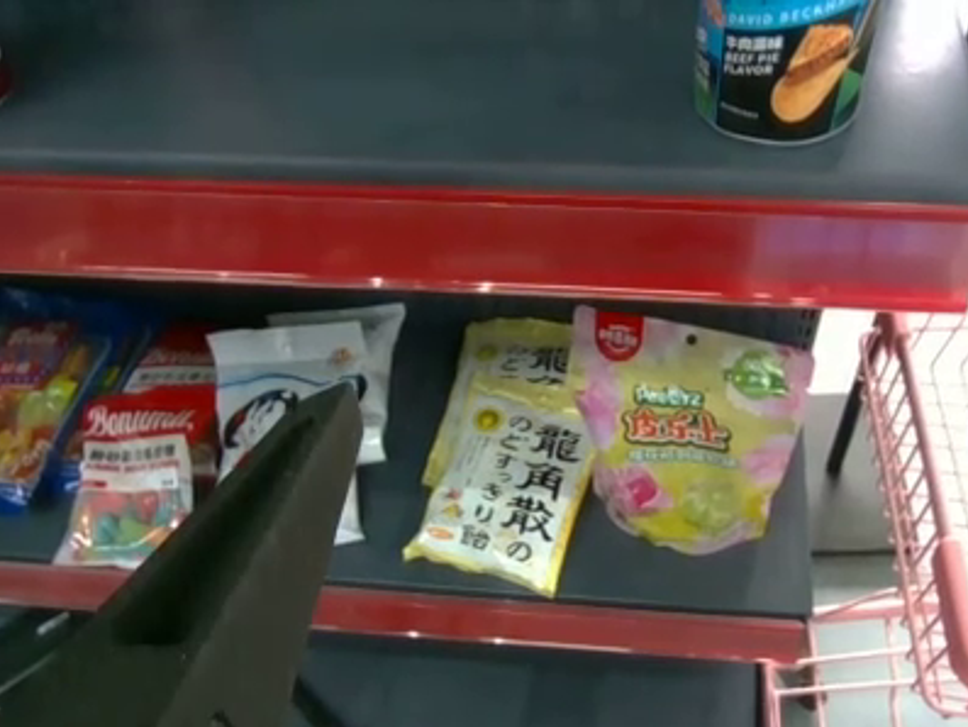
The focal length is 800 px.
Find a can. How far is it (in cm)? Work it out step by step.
Position in the image: (781, 47)
Edges: (696, 71), (861, 71)
Size in the image = 861 - 696 = 165 px
Real size ≈ 5.8 cm
Depth = focal length × real size / size in the image = 800 × 5.8 / 165 = 28.1 cm
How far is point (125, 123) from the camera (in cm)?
32.9
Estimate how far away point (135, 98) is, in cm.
34.1
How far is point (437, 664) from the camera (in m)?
1.033
